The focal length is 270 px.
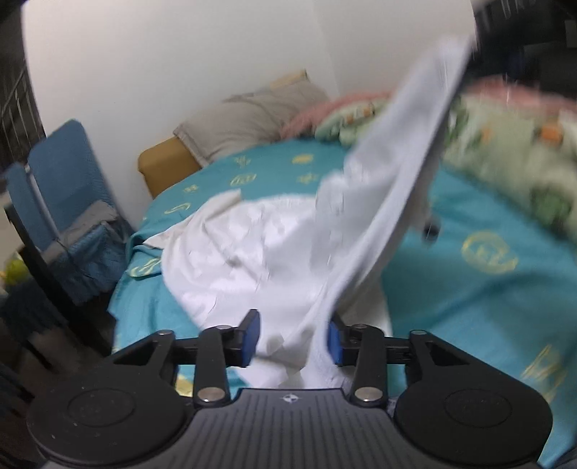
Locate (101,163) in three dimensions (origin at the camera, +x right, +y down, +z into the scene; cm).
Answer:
(-96.1, -43.8, 102.6)

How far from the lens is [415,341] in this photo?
0.089 metres

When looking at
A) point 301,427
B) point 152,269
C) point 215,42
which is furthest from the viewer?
point 215,42

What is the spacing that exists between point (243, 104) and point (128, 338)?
1071 millimetres

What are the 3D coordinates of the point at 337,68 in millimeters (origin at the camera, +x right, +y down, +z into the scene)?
(236, -1010, 1214)

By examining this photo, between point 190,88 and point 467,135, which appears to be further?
point 190,88

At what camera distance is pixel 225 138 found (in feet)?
3.296

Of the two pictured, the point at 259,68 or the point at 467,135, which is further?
the point at 259,68

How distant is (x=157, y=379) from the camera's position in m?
0.061

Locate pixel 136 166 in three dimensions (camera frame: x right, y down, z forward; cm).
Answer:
(-77.2, -41.6, 110.1)

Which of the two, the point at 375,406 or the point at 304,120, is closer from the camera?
the point at 375,406

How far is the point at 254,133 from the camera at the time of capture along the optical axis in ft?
3.356

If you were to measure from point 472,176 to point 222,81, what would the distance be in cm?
115.8

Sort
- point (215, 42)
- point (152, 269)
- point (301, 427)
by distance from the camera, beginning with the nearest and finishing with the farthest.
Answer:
point (301, 427) < point (152, 269) < point (215, 42)

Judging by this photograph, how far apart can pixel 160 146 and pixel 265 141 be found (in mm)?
515

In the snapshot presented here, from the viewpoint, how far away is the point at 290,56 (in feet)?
3.655

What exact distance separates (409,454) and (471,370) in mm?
38

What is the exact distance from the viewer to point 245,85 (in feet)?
3.664

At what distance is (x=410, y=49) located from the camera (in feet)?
2.564

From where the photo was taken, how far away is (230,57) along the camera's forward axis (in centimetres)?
102.9

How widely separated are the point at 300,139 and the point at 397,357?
106.8cm

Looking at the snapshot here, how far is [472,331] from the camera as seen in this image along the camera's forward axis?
228 mm

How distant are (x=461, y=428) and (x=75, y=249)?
1106mm
